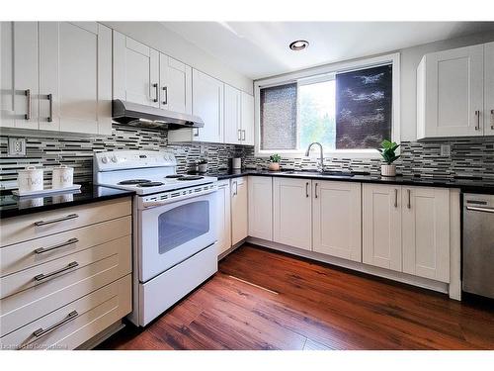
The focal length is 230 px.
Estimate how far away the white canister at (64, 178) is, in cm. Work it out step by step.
Edges: (62, 165), (62, 188)
Physical size ≈ 13.5 cm
Apparent size = 188 - 165 = 23 px
Depth = focal length * physical size / apparent size = 230 * 13.5 / 23 = 135.0 cm
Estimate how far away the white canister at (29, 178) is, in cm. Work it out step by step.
Edges: (30, 165), (30, 192)
Physical size ≈ 14.0 cm
Apparent size = 192 - 165 = 27 px
Depth = focal length * physical size / apparent size = 230 * 14.0 / 27 = 119.3 cm
